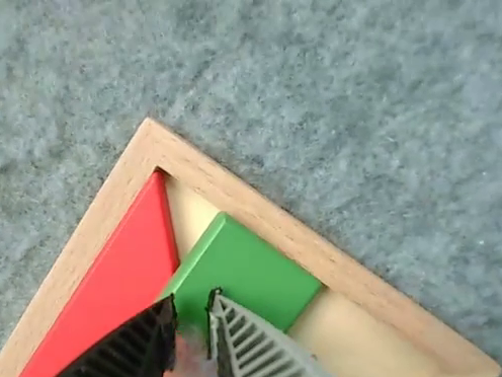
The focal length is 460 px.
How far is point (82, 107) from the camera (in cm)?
13.4
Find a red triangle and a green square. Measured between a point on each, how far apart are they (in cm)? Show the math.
Red triangle: at (136, 264), depth ~ 13.2 cm
Green square: at (231, 258), depth ~ 12.8 cm
Offset in the image plane ~ 2.7 cm
Depth offset = 13.2 - 12.8 = 0.4 cm
Distance = sqrt(offset in the image plane**2 + depth offset**2) = sqrt(2.7**2 + 0.4**2) = 2.7 cm
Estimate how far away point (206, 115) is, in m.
0.130
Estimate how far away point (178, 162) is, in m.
0.126
